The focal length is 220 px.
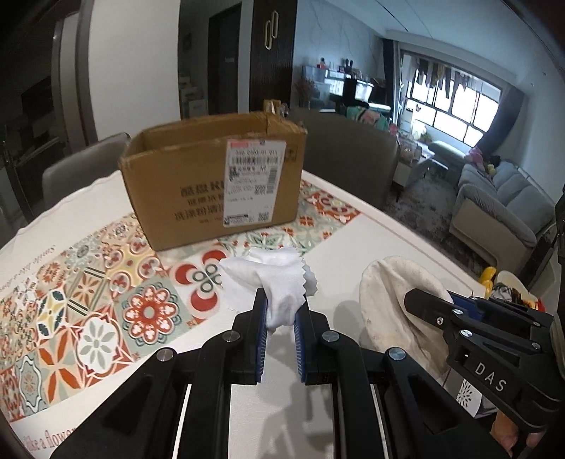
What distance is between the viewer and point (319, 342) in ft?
0.25

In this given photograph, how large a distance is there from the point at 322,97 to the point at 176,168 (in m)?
3.34

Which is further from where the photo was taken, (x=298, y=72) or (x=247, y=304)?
(x=298, y=72)

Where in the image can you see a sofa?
(501, 212)

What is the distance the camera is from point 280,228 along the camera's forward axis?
336 millimetres

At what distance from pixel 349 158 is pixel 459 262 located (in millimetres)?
1512

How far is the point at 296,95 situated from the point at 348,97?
1131 millimetres

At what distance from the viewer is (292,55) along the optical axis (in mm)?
2029

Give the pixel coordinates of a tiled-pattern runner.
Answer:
[95, 293]

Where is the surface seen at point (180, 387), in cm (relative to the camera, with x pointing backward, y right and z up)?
(-6.0, -3.6, -5.4)

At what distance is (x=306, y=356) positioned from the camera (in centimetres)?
7.2

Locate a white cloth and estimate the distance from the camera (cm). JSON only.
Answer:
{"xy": [279, 278], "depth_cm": 12.5}

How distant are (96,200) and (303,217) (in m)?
0.49

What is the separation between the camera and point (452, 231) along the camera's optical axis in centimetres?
127.6

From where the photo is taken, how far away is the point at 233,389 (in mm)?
166

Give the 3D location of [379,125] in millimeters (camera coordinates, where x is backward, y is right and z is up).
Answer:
(-1085, 605, 697)

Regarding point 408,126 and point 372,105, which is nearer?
point 372,105

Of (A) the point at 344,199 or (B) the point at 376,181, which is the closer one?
(A) the point at 344,199

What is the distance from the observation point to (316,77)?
240.2 cm

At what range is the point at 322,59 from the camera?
2252 mm

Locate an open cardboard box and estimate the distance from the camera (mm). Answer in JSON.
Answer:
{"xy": [212, 187], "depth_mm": 249}
